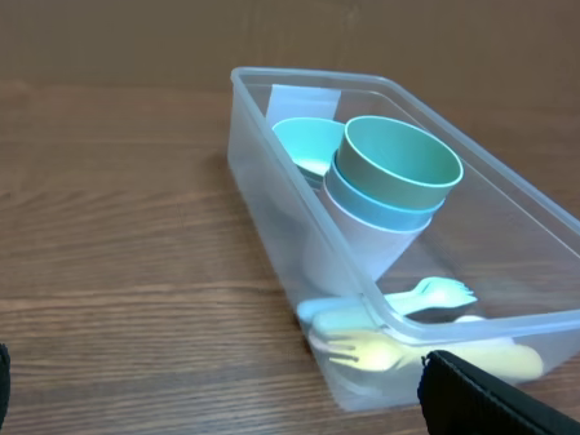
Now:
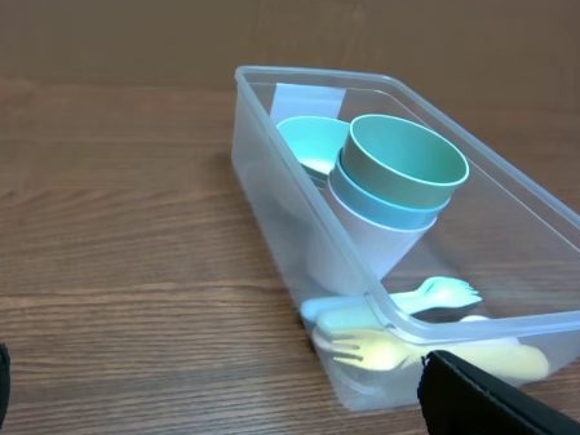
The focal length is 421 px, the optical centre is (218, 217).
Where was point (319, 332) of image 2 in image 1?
[315, 333]
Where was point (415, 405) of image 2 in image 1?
[411, 405]
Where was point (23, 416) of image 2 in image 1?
[20, 418]
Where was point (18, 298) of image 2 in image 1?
[15, 301]
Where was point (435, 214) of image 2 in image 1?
[430, 215]
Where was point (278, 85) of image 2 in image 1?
[274, 87]
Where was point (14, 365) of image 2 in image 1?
[12, 367]
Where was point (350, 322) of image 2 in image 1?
[346, 322]
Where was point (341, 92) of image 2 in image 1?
[337, 93]
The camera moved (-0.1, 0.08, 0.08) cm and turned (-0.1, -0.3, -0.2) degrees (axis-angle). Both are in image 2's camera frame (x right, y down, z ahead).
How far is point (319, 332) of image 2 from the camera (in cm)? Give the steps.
In image 1: (315, 333)
Lens distortion: small
With the camera's turn undone = (315, 333) rotated by (0.1, 0.3, 0.2) degrees = (317, 333)
Disparity in x = 317 - 319 = -2 px, too small to triangulate
Estimated depth: about 26.8 cm
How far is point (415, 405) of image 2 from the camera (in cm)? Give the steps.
In image 1: (411, 405)
Lens distortion: small
With the camera's turn undone = (411, 405) rotated by (0.1, 0.3, 0.2) degrees = (413, 405)
Disparity in x = 413 - 415 = -2 px, too small to triangulate
Estimated depth: about 26.5 cm
